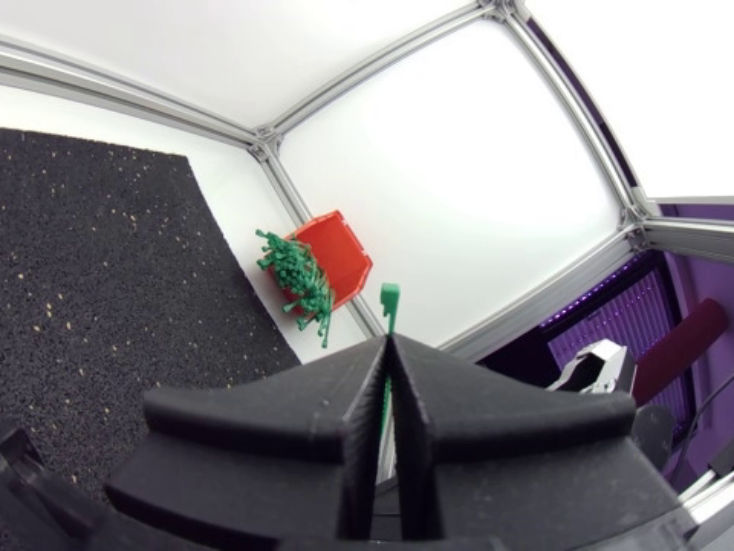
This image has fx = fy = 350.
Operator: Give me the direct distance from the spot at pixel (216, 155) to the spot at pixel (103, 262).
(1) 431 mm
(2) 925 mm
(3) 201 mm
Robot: 1
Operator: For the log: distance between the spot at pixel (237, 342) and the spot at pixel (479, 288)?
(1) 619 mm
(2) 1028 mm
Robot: 1
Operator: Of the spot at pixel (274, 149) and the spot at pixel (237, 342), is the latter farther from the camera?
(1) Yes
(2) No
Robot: 2
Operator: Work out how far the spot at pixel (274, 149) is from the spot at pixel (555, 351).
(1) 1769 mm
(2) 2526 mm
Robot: 2
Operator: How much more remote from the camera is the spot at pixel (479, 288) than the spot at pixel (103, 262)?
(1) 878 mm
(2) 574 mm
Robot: 2
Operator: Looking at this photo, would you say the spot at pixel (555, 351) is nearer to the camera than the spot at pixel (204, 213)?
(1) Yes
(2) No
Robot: 2
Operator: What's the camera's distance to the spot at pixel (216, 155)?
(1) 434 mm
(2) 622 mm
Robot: 2
